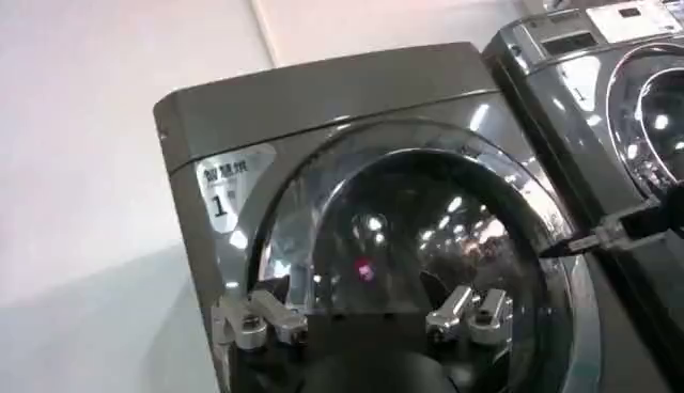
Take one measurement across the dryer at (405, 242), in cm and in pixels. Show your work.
Physical size ≈ 59.5 cm
Edge pixels: (196, 286), (563, 210)
Apparent size = √((563 − 196)² + (286 − 210)²) = 375 px
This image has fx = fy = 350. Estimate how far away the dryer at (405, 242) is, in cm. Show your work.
Distance from the camera = focal length × physical size ÷ apparent size = 350 × 59.5 ÷ 375 = 55.5 cm
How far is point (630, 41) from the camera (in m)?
0.804
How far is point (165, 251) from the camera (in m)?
1.193
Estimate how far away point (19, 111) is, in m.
1.251
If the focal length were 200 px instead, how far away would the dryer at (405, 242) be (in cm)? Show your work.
Distance from the camera = focal length × physical size ÷ apparent size = 200 × 59.5 ÷ 375 = 31.7 cm
